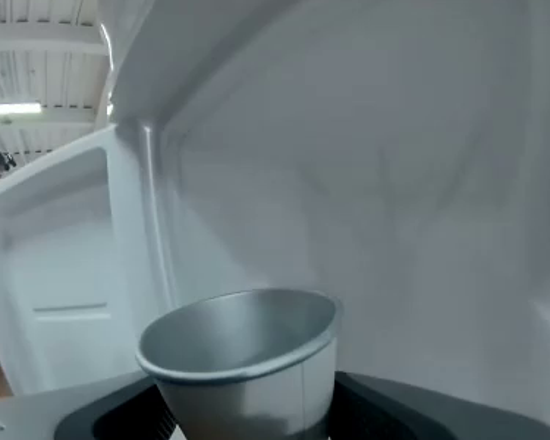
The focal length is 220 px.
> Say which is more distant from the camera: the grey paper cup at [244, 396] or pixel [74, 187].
Pixel [74, 187] is further.
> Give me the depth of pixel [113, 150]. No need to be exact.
The depth is 18 centimetres.
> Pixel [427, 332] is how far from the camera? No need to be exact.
18 centimetres from the camera.
